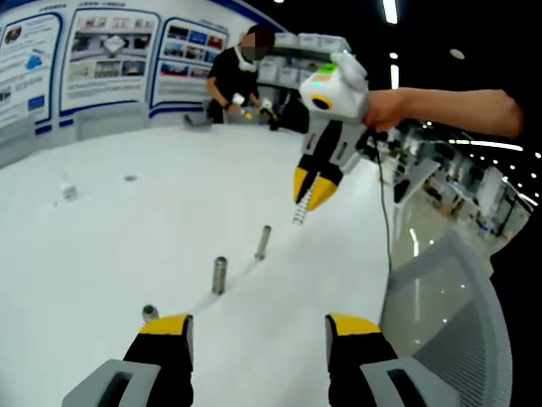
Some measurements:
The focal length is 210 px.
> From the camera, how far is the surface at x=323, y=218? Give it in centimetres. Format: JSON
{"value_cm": 49.3}
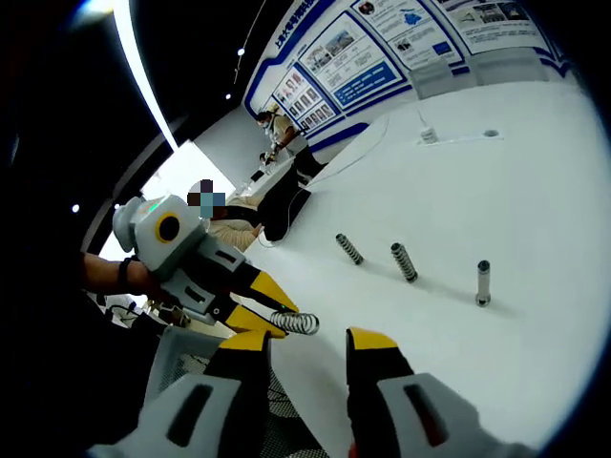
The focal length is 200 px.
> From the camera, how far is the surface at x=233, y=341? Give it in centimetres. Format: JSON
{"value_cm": 8.6}
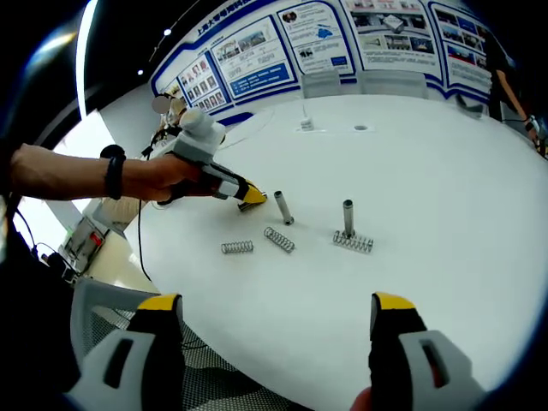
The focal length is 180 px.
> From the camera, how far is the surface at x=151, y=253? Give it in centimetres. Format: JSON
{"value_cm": 34.9}
